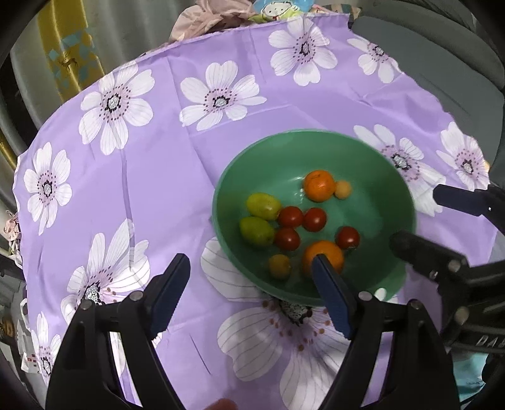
Seen from the camera, of the green fruit seen at (x=262, y=205) and the purple flowered cloth seen at (x=120, y=174) the further one is the purple flowered cloth.
Seen from the camera, of the red tomato seen at (x=314, y=219) and the green bowl seen at (x=274, y=167) the further one is the green bowl.
The real-world width of the green fruit seen at (x=262, y=205) is close to 1.2in.
Width-wise, the red tomato seen at (x=314, y=219) comes in at 1.1in.
Lengthwise, the green fruit seen at (x=262, y=205) comes in at around 1.7in.
